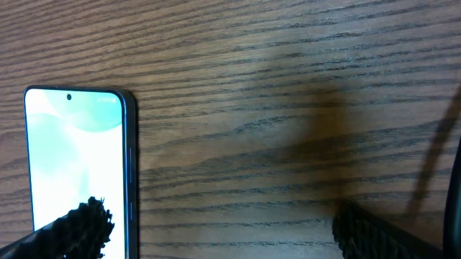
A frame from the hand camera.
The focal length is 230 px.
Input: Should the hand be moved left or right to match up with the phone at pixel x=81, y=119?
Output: Left, judging by the image.
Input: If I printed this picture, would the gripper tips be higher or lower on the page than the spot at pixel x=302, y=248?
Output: The gripper tips are higher in the picture.
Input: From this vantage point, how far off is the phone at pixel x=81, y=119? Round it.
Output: About 5 inches.
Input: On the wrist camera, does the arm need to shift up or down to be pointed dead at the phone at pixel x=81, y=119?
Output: Direction: up.
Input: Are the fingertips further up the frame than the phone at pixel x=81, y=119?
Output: No.
